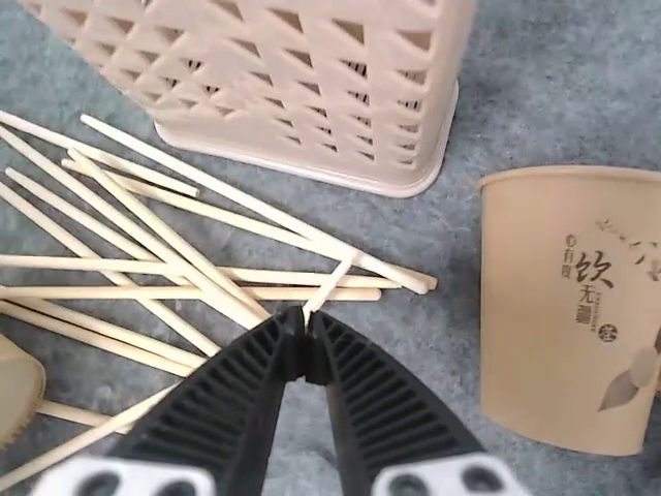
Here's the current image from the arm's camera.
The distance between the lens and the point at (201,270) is 8.6 inches.
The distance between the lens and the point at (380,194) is 8.6 inches.
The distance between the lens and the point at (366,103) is 5.7 inches.
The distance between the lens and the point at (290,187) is 8.9 inches.
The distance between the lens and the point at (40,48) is 10.7 inches.
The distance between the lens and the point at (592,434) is 5.6 inches.
